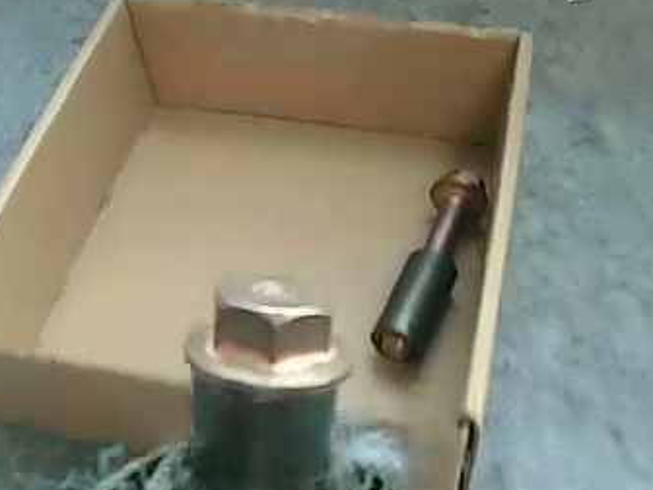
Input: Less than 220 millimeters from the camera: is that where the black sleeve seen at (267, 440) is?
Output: yes
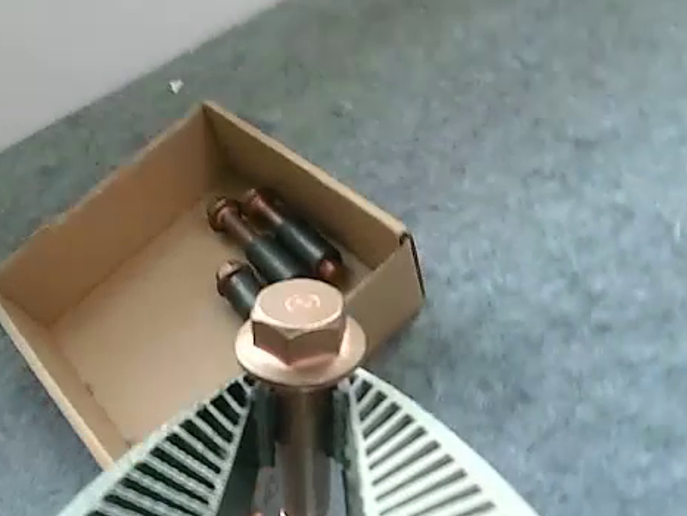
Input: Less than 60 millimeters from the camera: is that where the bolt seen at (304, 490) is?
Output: no
